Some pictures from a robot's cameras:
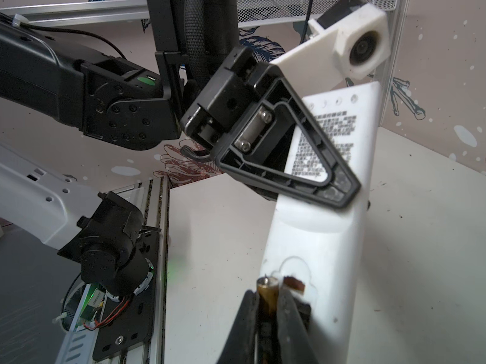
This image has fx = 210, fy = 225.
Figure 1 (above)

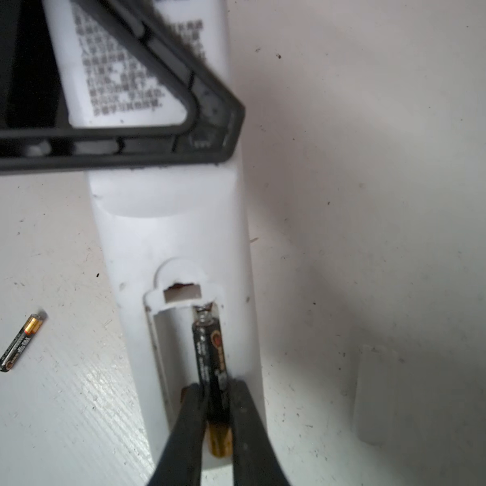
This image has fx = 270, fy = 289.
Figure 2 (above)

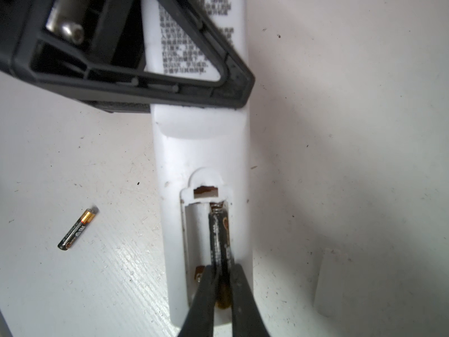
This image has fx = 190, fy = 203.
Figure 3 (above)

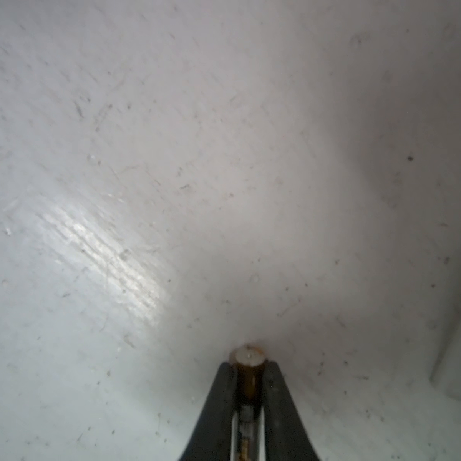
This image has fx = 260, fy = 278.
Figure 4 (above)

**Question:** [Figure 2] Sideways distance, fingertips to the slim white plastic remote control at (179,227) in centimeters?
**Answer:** 1.0 cm left

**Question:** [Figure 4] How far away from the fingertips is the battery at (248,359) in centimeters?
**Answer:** approximately 0.8 cm

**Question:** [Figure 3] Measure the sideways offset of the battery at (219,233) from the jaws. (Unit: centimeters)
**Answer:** 0.1 cm left

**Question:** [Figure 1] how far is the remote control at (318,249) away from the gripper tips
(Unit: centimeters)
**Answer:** approximately 3.2 cm

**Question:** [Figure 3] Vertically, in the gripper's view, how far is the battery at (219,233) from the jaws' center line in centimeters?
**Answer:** 1.7 cm up

